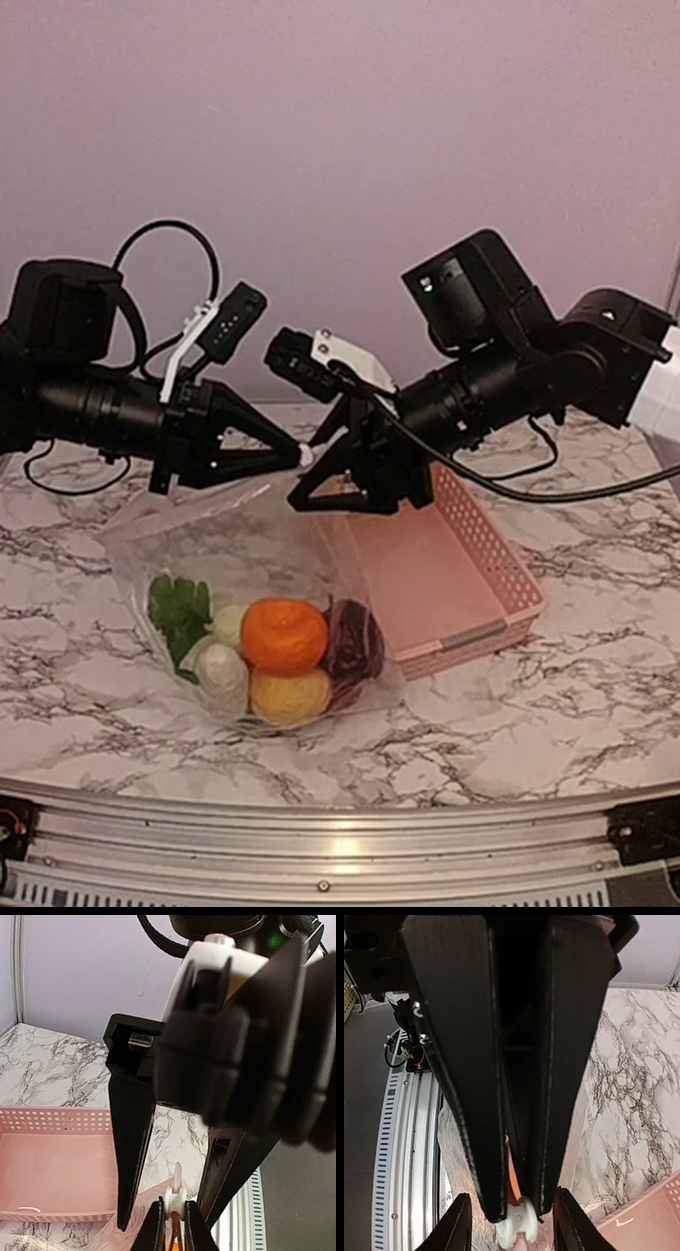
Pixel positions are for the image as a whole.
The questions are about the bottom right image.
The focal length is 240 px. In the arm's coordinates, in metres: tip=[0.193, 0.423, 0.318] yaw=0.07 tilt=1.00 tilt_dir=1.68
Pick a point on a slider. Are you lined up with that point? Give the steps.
Slider: at (519, 1227)
Going straight down, the gripper lands at: (509, 1203)
Offset right in the image ≈ 0.004 m
Offset up in the image ≈ -0.008 m
Image right, in the arm's axes = (cos(yaw), sin(yaw)) = (cos(0.07), sin(0.07)) = (0.998, 0.070)
Image up, in the arm's axes = (-sin(yaw), cos(yaw)) = (-0.070, 0.998)
Move = offset right × image right + offset up × image up = 0.004 × (0.998, 0.070) + (-0.008) × (-0.070, 0.998) = (0.005, -0.008) m
Target = tip + move = (0.193, 0.423) + (0.005, -0.008) = (0.198, 0.415) m
Length of the move = √(0.005² + (-0.008)²) = 0.009 m
Lined up (within 0.02 m)? 0.009 < 0.02, so yes
